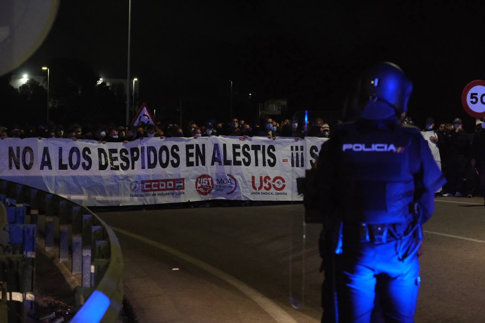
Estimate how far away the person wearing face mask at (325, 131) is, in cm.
1629.7
